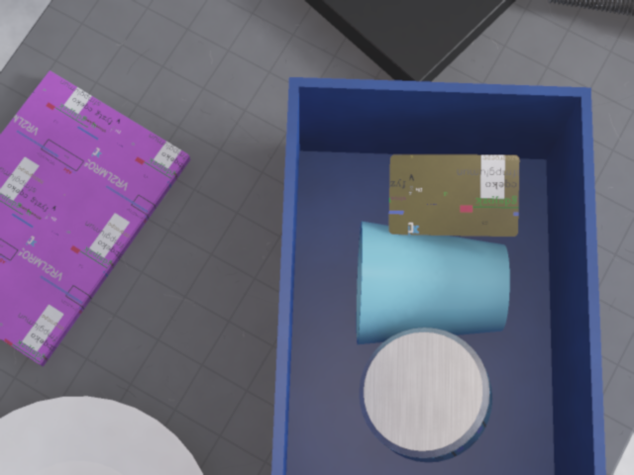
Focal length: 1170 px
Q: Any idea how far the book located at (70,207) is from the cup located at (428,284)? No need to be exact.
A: Around 27 cm
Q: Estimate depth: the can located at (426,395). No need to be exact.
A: Around 75 cm
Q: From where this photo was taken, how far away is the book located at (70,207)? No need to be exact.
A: Around 86 cm
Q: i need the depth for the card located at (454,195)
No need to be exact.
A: Around 78 cm
